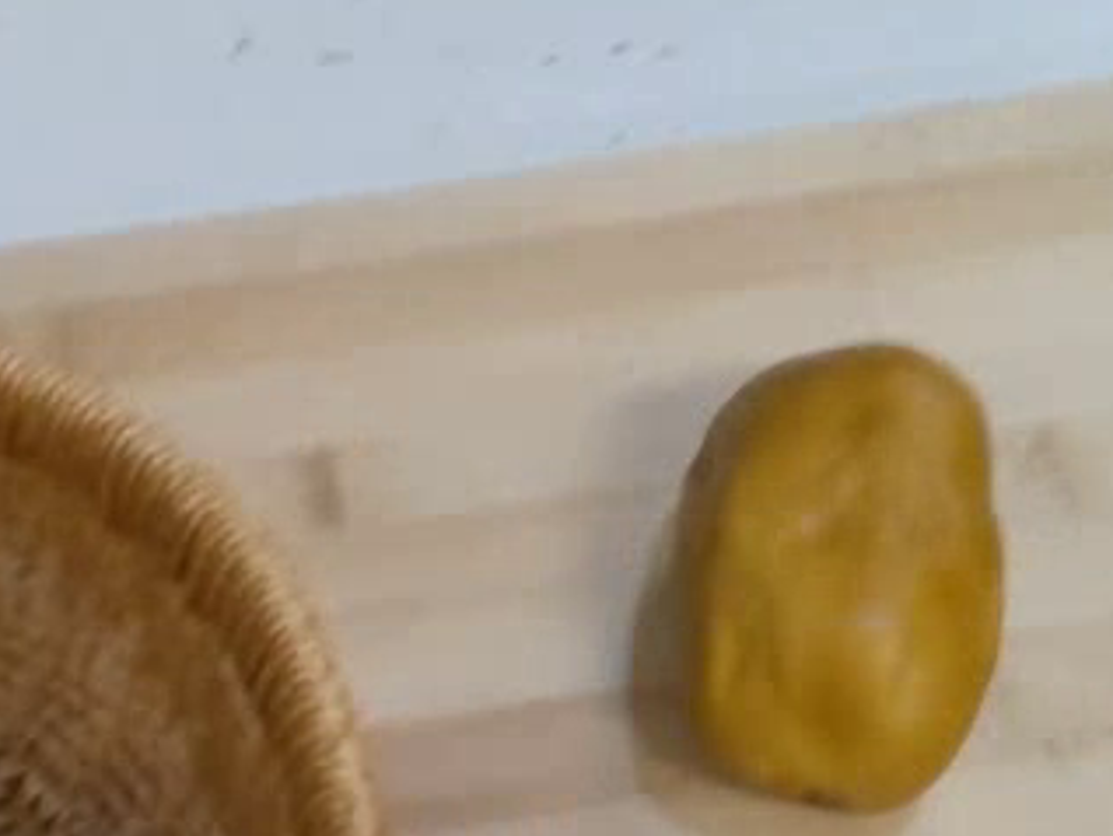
> is the yellow-brown potato at (845, 578) thinner than 0.1 meters across
yes
> Need the yellow-brown potato at (845, 578)'s length. Use a full sentence.
The longest side of the yellow-brown potato at (845, 578) is approximately 0.090 meters.
> Given the wooden cutting board at (1111, 211) and the basket at (61, 802), return the one farther from the camera. Use a full sentence.
Comparing the basket at (61, 802) and the wooden cutting board at (1111, 211), the more distant object is the wooden cutting board.
